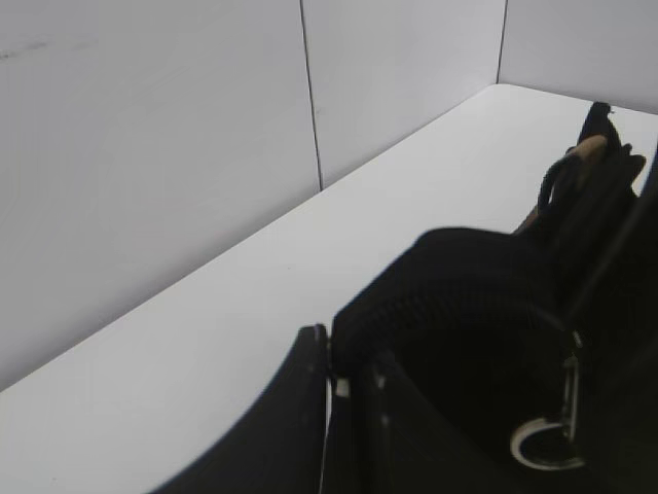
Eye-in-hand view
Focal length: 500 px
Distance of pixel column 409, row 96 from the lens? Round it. About 68 centimetres
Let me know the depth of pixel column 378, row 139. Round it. About 67 centimetres
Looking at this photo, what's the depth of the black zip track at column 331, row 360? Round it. About 10 centimetres
